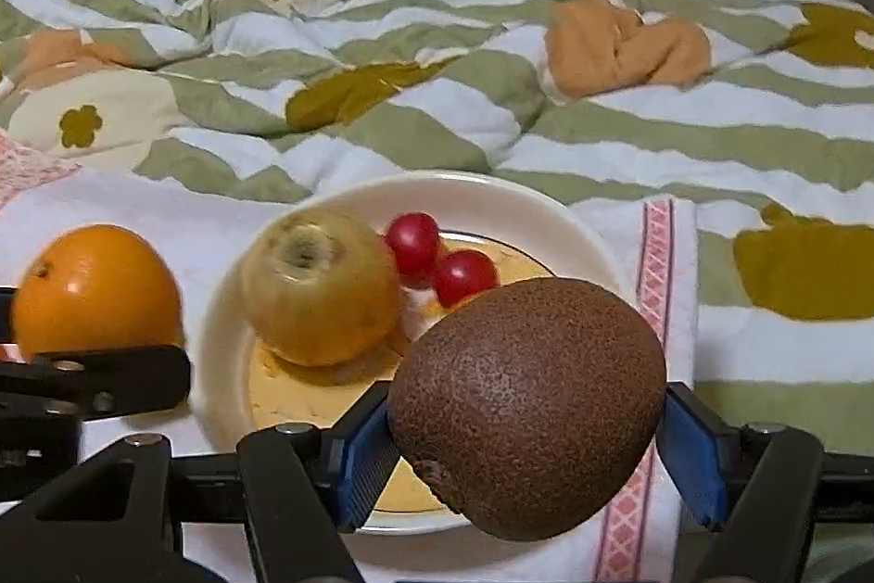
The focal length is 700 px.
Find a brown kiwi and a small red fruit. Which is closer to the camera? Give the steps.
Brown kiwi: pixel (527, 403), depth ≈ 11.6 cm
Small red fruit: pixel (461, 273), depth ≈ 32.1 cm
Comparison: 11.6 < 32.1
Closer: brown kiwi
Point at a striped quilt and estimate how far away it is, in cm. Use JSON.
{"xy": [255, 64], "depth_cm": 86.6}
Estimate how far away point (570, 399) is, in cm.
11.7
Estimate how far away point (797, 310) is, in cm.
46.9
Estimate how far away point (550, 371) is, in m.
0.12
